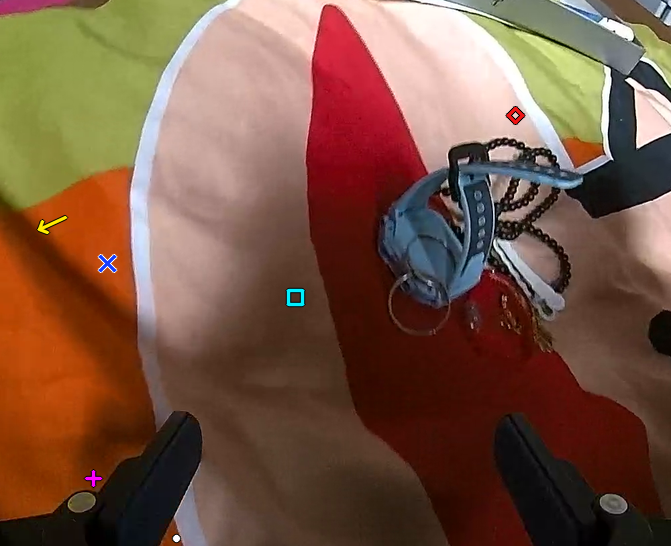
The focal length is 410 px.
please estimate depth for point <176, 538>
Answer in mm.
95 mm

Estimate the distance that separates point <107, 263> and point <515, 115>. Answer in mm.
258 mm

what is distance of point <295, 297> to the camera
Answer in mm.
173 mm

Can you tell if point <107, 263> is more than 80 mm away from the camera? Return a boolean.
True

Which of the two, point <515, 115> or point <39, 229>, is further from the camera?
Point <515, 115>

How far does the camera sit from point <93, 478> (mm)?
97 mm

